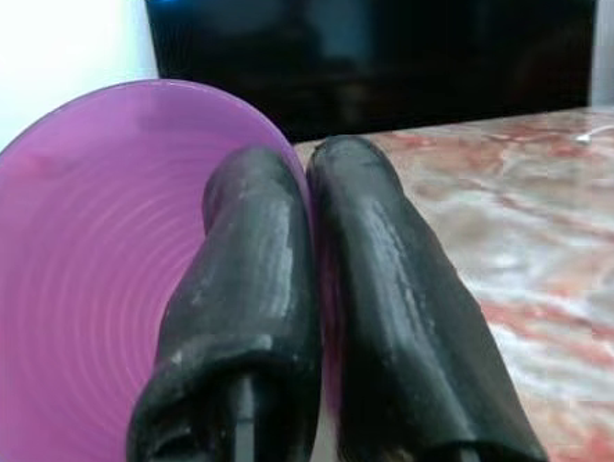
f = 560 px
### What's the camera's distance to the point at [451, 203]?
~53.9 cm

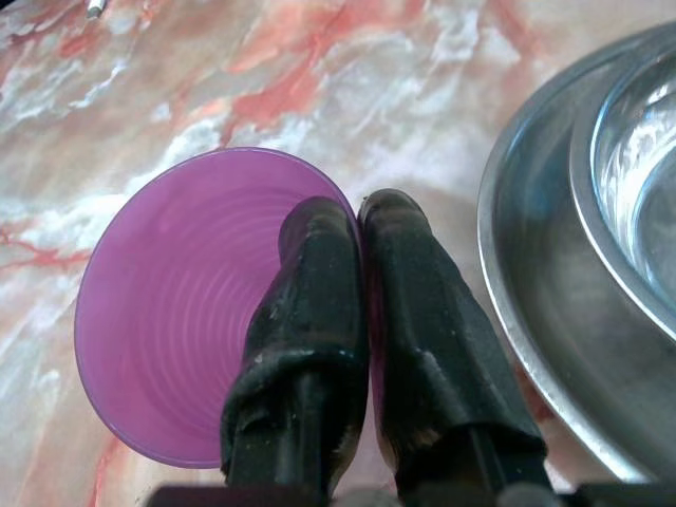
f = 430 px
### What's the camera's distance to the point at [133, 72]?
~35.3 cm

